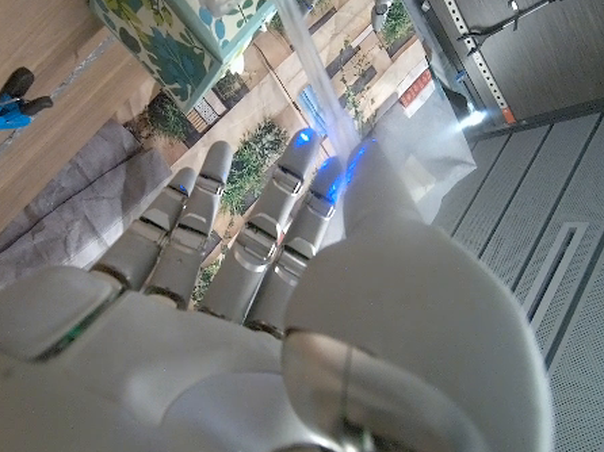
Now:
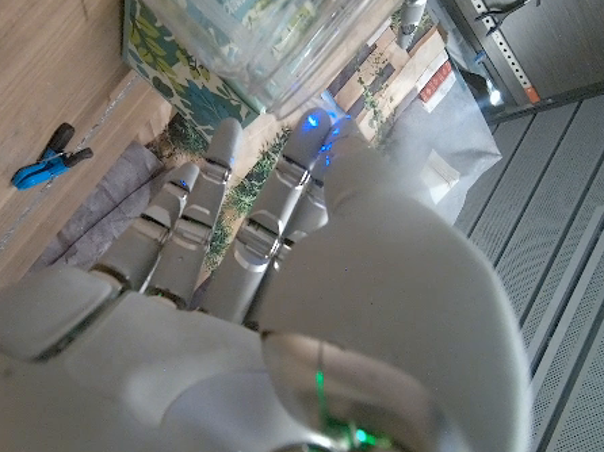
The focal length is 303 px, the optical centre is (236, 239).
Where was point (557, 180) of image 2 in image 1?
[529, 196]
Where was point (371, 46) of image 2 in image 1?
[355, 48]
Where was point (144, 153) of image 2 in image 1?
[121, 132]
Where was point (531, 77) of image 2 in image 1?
[508, 99]
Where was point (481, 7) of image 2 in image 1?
[463, 28]
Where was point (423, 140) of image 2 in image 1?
[402, 143]
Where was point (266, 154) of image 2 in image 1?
[246, 144]
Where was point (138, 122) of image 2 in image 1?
[116, 98]
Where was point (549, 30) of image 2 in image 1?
[524, 54]
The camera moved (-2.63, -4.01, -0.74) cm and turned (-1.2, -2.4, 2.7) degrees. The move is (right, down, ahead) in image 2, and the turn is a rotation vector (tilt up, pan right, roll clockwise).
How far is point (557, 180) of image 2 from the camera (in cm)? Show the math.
In image 1: (529, 196)
Lens distortion: small
Without the rotation = (529, 196) rotated by (1.2, 2.4, -2.7) degrees = (553, 173)
Parallax in y = 173 - 180 = -7 px, too small to triangulate
Depth by eye ~ 150.1 cm
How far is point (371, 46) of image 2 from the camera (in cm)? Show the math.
In image 1: (355, 48)
Lens distortion: small, but non-square pixels can throw off triangulation
Depth by eye ~ 81.0 cm
